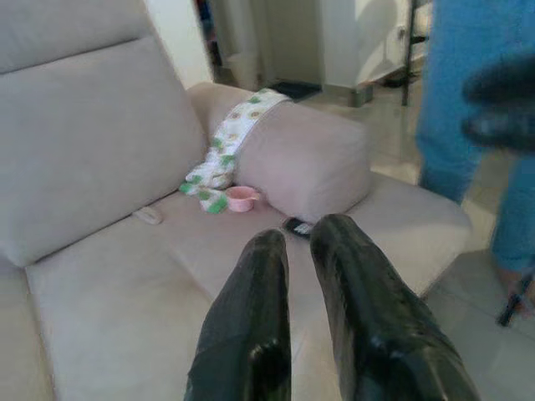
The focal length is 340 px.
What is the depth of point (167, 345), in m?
0.60
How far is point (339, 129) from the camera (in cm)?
78.5
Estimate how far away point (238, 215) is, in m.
0.85
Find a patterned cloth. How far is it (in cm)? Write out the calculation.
Location: (212, 175)
Endpoints: (200, 200), (269, 89)
Size in the image = sqrt((269 - 200)**2 + (200 - 89)**2) = 131 px
Physical size ~ 38.0 cm
Distance = focal length * physical size / size in the image = 340 * 38.0 / 131 = 98.6 cm
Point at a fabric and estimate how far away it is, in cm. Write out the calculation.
Location: (103, 137)
Endpoints: (41, 65), (116, 220)
Size in the image = sqrt((116 - 41)**2 + (220 - 65)**2) = 172 px
Physical size ~ 41.3 cm
Distance = focal length * physical size / size in the image = 340 * 41.3 / 172 = 81.6 cm
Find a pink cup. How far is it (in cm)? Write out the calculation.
Location: (242, 196)
Endpoints: (227, 199), (258, 199)
Size in the image = 258 - 227 = 31 px
Physical size ~ 7.7 cm
Distance = focal length * physical size / size in the image = 340 * 7.7 / 31 = 84.5 cm
